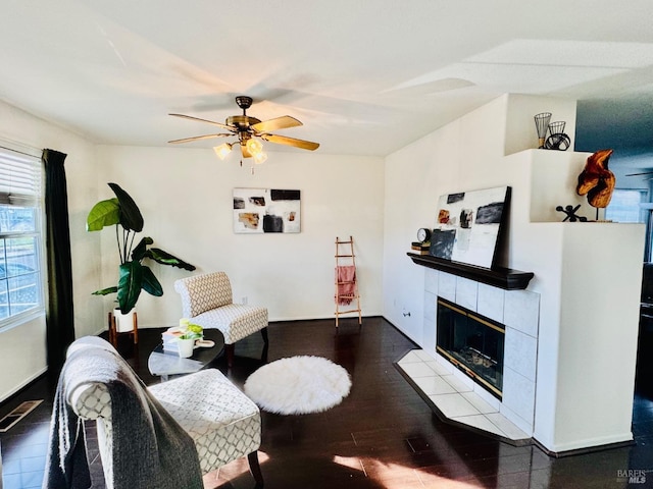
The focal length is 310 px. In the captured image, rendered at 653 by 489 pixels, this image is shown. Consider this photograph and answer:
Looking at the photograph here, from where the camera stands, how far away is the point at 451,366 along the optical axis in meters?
3.25

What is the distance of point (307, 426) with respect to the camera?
2.40 m

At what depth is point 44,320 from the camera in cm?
323

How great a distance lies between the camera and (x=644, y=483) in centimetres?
189

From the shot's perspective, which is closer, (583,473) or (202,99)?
(583,473)

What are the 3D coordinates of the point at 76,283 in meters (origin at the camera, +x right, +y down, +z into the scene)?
(-3.02, 0.47, 3.80)

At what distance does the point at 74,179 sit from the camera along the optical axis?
3.81 m

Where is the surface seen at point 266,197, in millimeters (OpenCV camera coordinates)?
(-887, -705, 4680)

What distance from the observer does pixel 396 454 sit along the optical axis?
2123 millimetres

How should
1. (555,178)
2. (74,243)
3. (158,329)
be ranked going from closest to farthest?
(555,178) → (74,243) → (158,329)

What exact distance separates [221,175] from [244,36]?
118 inches

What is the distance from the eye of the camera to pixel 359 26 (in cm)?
168

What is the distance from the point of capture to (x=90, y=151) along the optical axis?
13.5 ft

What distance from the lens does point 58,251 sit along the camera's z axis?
10.6ft

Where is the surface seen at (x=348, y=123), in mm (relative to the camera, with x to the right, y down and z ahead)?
(233, -1287, 3352)

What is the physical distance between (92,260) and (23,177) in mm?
1413

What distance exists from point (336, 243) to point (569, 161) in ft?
10.2

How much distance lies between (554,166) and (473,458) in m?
2.16

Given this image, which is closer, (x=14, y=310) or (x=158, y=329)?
(x=14, y=310)

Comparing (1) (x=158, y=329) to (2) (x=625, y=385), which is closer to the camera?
(2) (x=625, y=385)

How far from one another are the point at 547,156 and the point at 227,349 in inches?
134

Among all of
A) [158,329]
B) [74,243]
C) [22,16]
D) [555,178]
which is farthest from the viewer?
[158,329]

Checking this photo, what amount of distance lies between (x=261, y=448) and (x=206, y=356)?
816 millimetres
